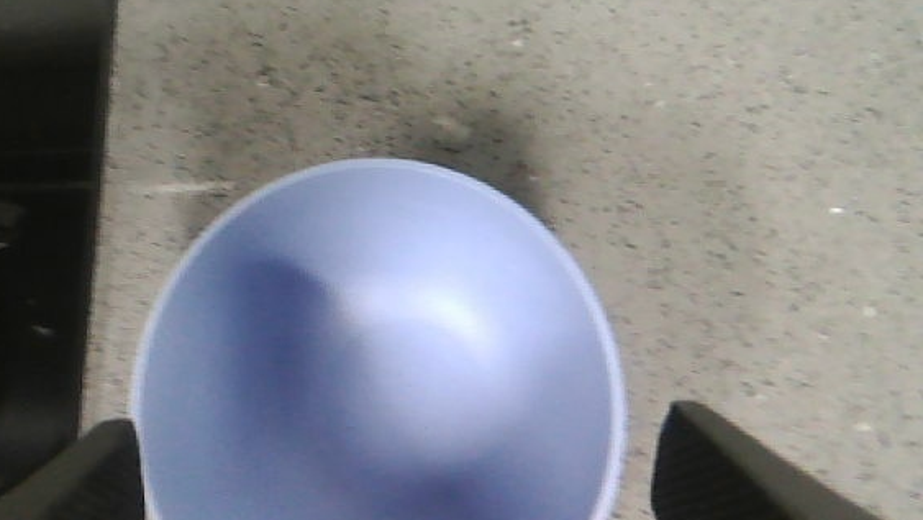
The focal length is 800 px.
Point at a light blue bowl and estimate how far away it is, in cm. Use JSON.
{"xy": [377, 412], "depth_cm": 30.2}
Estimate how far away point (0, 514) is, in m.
0.087
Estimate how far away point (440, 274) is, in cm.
29.7
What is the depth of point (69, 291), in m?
0.339
